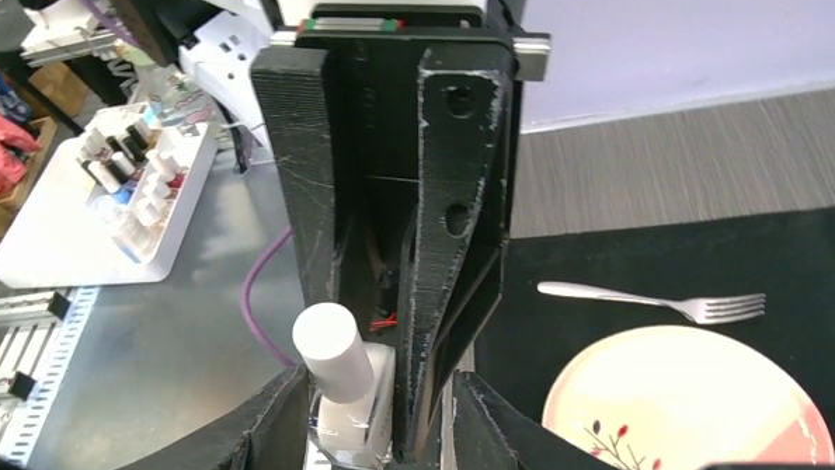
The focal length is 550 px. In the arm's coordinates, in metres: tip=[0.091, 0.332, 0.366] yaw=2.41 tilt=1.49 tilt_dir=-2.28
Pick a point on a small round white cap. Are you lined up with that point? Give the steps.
Small round white cap: at (327, 343)
Going straight down, the gripper lands at: (377, 381)
Offset right in the image ≈ -0.006 m
Offset up in the image ≈ 0.000 m
Image right, in the arm's axes = (cos(yaw), sin(yaw)) = (cos(2.41), sin(2.41)) = (-0.744, 0.668)
Image up, in the arm's axes = (-sin(yaw), cos(yaw)) = (-0.668, -0.744)
Move = offset right × image right + offset up × image up = -0.006 × (-0.744, 0.668) + 0.000 × (-0.668, -0.744) = (0.004, -0.004) m
New position = tip + move = (0.091, 0.332) + (0.004, -0.004) = (0.095, 0.328) m
Length of the move = √(0.004² + (-0.004)²) = 0.006 m
Lined up (within 0.02 m)? 0.006 < 0.02, so yes
